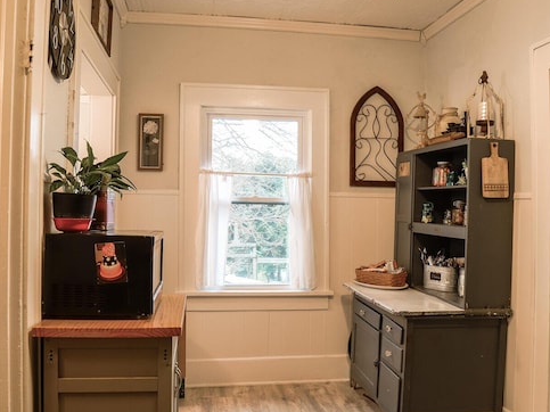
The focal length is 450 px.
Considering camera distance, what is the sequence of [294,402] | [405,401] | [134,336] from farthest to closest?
[294,402] > [405,401] > [134,336]

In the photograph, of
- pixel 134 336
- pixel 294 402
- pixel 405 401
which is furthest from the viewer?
pixel 294 402

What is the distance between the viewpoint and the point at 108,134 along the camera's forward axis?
120 inches

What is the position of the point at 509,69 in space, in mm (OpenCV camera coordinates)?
(1361, -789, 2576)

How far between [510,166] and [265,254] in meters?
1.79

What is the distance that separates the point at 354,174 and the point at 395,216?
0.45 m

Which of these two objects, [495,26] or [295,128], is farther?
[295,128]

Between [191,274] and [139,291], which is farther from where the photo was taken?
[191,274]

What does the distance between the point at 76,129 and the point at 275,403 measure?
213cm

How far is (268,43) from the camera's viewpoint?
3.38 metres

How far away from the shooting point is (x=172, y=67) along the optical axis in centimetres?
331

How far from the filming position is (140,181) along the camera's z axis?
326 cm

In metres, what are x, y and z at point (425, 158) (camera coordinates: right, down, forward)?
(1.05, -0.33, 3.12)

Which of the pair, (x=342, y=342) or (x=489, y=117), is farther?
(x=342, y=342)

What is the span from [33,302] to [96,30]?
5.03 ft

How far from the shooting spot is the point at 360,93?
3.47m

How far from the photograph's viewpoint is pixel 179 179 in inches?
129

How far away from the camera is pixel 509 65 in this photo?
2576 mm

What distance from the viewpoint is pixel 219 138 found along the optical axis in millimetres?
3398

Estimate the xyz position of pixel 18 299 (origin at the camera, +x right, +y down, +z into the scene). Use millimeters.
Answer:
(-853, 313, 1500)

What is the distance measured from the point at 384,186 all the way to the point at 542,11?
1.54 meters

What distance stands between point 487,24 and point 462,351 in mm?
1990

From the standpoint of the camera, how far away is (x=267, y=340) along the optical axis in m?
3.35
